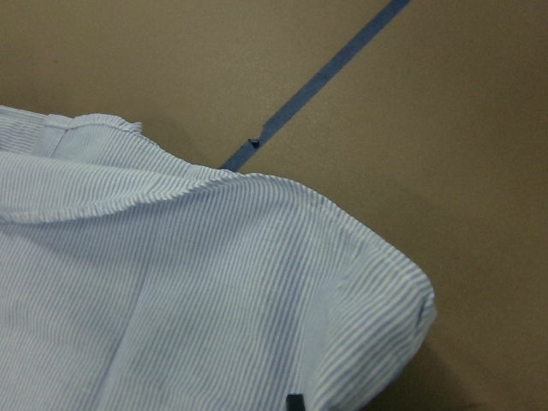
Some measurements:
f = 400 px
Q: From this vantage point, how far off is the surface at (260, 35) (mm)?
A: Approximately 261 millimeters.
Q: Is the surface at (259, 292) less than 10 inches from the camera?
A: yes
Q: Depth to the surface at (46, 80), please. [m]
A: It's about 0.305 meters away.
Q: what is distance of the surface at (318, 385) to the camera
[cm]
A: Maybe 14.1 centimeters.
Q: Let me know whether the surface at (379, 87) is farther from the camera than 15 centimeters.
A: yes
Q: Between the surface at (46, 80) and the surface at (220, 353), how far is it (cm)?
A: Around 25.6 centimeters.
